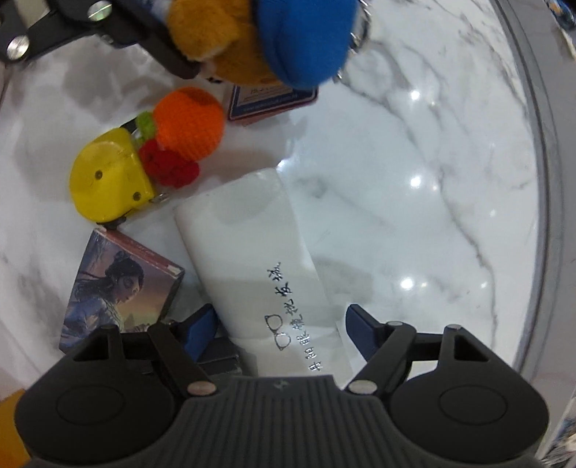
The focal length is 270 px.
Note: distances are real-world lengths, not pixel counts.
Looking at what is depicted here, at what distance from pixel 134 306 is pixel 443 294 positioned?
0.206m

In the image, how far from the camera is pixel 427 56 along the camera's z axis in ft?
0.592

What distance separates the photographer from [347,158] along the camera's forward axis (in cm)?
16.6

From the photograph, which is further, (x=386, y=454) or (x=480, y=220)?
(x=480, y=220)

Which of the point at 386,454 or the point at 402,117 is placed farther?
the point at 402,117

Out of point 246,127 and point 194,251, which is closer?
point 194,251

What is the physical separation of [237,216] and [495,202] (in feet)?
0.730

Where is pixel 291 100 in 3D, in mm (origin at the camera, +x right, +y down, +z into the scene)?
(2, -63, 119)

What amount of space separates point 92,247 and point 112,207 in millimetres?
24

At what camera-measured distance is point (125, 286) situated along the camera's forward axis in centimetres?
12.1

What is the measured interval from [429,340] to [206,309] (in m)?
0.095

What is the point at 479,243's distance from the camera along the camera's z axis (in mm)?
189

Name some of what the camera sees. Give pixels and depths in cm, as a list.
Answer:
- small blue card (272, 100): 12.4 cm
- orange crochet toy (185, 125): 11.6 cm
- white case (251, 261): 11.6 cm

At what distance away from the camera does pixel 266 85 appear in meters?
0.086

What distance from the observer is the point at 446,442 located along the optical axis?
33mm

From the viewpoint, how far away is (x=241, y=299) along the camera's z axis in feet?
0.378

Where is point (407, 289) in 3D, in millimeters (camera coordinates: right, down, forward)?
(83, 38, 175)

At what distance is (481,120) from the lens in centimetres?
19.1
